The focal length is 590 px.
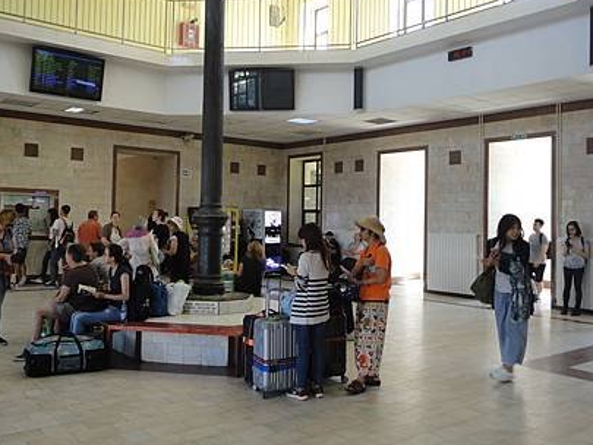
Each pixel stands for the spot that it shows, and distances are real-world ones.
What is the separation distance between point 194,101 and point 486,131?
5.95 meters

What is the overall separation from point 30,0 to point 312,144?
768cm

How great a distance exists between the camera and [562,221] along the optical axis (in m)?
10.6

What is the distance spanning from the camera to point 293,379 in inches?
199

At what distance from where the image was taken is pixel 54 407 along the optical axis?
4450 mm

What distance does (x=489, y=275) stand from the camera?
5770 mm

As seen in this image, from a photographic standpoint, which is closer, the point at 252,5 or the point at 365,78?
the point at 365,78

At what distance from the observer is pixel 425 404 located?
4.86 metres

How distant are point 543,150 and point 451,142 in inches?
113

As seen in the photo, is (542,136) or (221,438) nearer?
(221,438)

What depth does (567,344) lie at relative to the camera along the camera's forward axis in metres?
7.49

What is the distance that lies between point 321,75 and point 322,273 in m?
7.84

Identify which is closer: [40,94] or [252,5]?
[40,94]

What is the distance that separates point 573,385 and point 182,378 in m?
3.62

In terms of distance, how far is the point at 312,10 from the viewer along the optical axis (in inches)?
626

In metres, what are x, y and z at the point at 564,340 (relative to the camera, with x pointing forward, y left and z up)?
(7.76, -3.42, -1.51)

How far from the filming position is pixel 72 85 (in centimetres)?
1062

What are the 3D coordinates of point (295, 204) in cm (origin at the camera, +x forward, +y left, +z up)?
(1684, 6, 53)

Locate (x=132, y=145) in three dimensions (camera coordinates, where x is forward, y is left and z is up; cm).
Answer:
(1393, 397, 186)

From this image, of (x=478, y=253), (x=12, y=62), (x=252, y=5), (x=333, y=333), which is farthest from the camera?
(x=252, y=5)

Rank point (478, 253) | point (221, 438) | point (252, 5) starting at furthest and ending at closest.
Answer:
1. point (252, 5)
2. point (478, 253)
3. point (221, 438)

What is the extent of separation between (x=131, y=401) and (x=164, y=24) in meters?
11.0

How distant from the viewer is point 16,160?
1218cm
